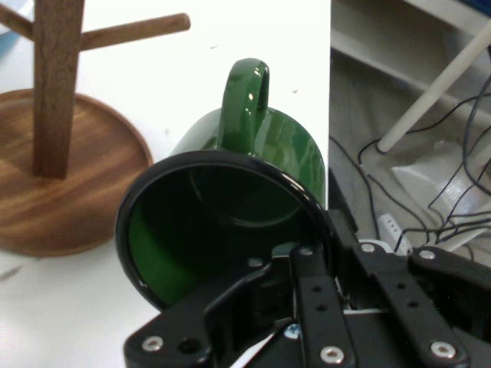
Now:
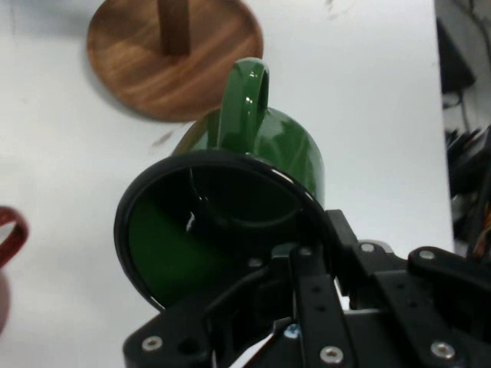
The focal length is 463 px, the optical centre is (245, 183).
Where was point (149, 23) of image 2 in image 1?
[24, 137]
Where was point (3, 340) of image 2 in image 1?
out of view
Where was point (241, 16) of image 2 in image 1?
[133, 147]
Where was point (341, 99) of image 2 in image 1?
hidden
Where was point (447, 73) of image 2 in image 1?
hidden
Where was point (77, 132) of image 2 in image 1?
out of view
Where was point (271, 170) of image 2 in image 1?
moved
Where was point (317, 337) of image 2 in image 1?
on the gripper
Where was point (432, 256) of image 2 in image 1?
on the gripper
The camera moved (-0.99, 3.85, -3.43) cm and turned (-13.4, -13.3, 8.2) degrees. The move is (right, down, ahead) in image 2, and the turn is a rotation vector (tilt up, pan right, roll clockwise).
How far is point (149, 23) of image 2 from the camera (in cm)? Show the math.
In image 1: (24, 137)
Lens distortion: small
Corrected for the turn = (24, 137) rotated by (13.4, 13.3, -8.2) degrees = (127, 55)
Parallax in y = 55 - 23 = 32 px
Pixels from centre = 55 - 183 = -128 px
Depth = (focal length · move down - pixels from centre · move ahead) / parallax = (463 · 3.85 - (-128) · (-3.43)) / 32 = (1782.55 - 439.04) / 32 = 1343.51 / 32 = 42.0 cm
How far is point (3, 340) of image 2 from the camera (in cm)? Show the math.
In image 1: out of view, so can't triangulate
Depth ≈ 31.9 cm
